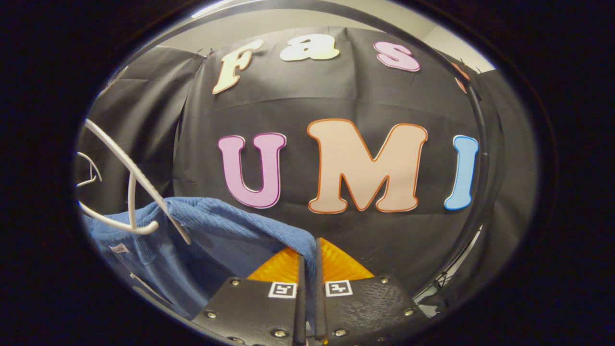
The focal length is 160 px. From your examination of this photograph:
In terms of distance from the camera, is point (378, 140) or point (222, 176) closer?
point (378, 140)

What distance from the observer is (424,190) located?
366 millimetres

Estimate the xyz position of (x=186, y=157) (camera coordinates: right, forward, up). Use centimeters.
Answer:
(-59.3, 55.8, 10.9)

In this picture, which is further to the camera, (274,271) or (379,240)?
(379,240)

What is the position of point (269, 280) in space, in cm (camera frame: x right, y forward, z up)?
(-2.3, 6.9, -6.9)

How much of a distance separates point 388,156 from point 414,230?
291 millimetres

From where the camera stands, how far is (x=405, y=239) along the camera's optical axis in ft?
1.28

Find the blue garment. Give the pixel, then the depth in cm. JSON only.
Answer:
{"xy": [226, 226], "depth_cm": 11.4}

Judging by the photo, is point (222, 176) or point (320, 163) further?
point (222, 176)

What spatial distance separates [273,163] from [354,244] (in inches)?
15.16

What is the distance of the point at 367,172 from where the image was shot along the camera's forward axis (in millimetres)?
387

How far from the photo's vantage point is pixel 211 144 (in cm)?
51.8

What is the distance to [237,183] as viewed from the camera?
0.50m

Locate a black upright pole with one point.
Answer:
[483,168]

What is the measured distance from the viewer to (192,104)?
0.55m

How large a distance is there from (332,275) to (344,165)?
34.5 cm

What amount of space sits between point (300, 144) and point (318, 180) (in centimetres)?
12.9

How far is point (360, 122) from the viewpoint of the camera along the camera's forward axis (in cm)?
38.3

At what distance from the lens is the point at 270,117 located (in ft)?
1.45
